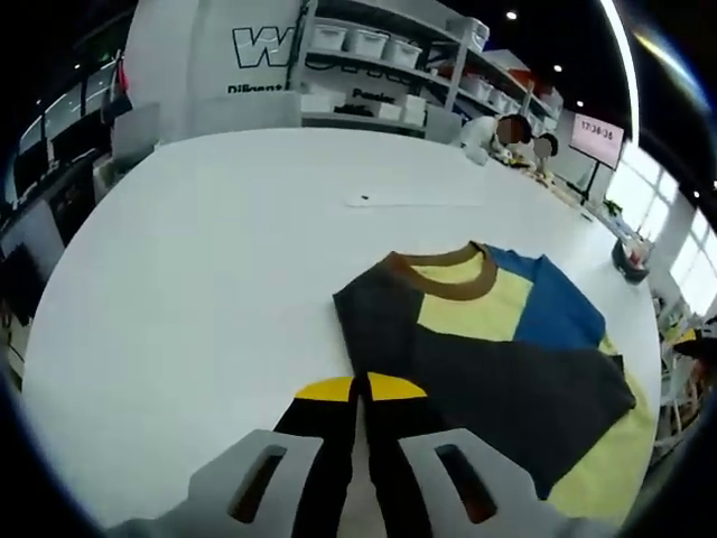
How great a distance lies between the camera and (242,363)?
12.5cm

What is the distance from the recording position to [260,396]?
4.45 inches

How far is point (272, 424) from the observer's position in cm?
10.2

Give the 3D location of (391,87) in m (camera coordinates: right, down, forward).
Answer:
(0.311, -2.042, 2.105)

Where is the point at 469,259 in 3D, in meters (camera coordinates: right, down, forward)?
(0.118, -0.010, 0.246)

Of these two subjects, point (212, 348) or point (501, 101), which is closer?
point (212, 348)

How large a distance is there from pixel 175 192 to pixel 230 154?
7.70 inches

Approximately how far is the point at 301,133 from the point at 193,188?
448 millimetres

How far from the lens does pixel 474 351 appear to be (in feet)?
0.504

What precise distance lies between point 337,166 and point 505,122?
1.585m

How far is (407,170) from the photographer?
18.12 inches

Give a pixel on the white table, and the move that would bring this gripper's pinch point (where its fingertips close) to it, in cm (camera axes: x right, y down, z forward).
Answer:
(202, 258), offset (-14.7, -6.0, 5.8)

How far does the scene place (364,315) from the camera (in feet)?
0.537

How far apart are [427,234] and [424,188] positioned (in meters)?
0.164

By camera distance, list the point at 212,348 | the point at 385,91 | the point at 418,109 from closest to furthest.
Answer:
the point at 212,348
the point at 418,109
the point at 385,91

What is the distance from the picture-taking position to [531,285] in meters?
0.233

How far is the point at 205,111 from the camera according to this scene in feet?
1.814

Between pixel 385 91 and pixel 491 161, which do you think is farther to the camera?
pixel 385 91
